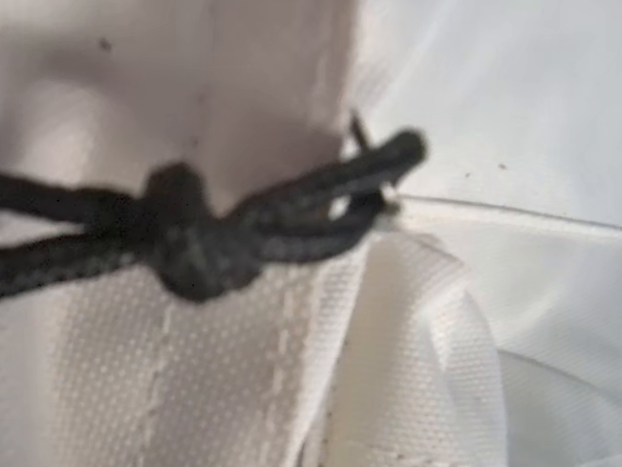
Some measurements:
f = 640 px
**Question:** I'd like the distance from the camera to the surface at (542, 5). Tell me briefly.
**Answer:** 13.8cm from the camera.

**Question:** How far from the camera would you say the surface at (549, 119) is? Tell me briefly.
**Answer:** It's roughly 15.3cm from the lens.

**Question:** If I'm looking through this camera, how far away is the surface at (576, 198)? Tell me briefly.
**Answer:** It's 17.4cm away.

